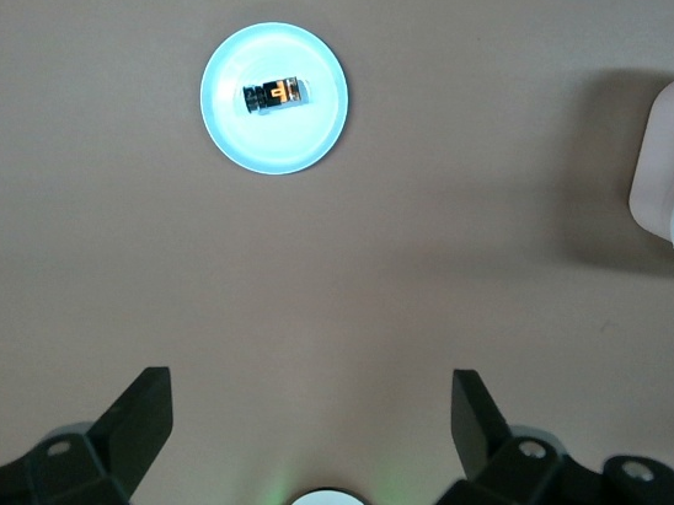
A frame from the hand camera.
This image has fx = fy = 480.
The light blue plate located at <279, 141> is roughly 18cm across.
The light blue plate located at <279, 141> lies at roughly 61cm from the camera.
